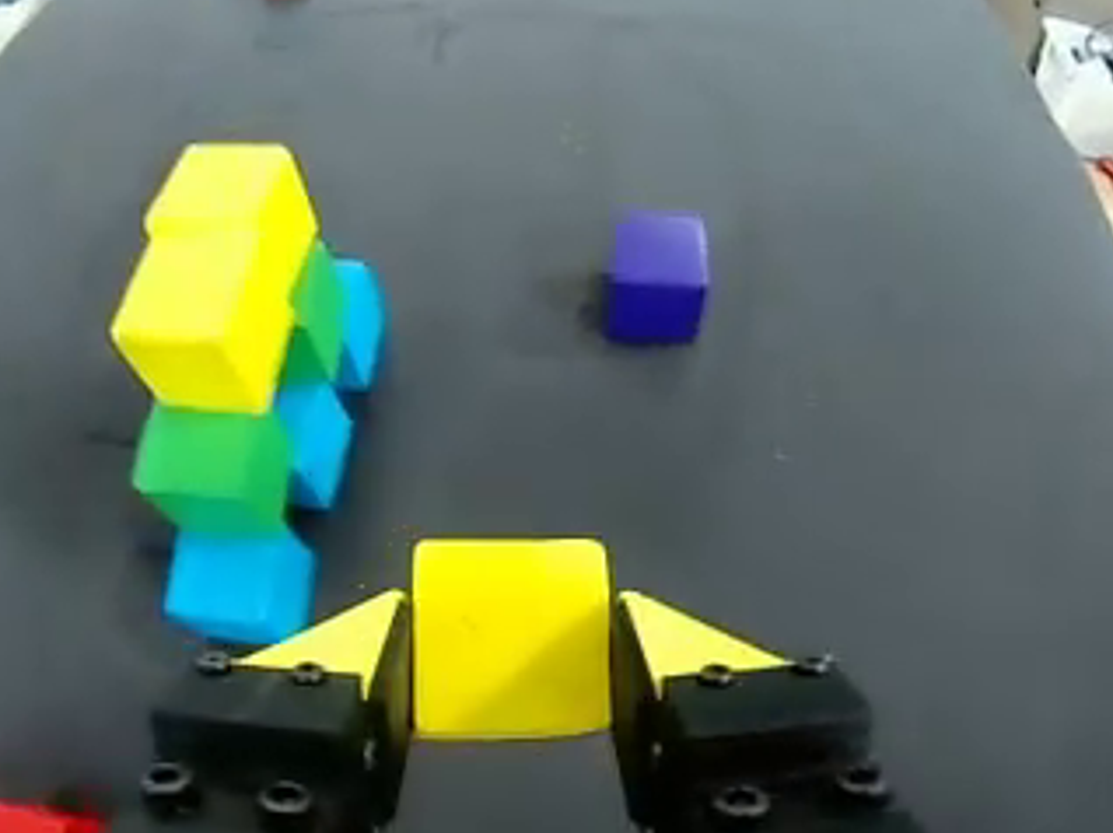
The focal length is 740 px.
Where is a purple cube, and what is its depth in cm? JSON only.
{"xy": [659, 271], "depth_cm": 22.8}
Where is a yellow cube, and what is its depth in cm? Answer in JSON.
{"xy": [512, 614], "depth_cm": 10.8}
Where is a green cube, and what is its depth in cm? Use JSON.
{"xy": [208, 467], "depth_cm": 16.2}
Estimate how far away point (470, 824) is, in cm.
16.3
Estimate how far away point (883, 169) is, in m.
0.29
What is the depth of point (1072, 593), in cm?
18.1
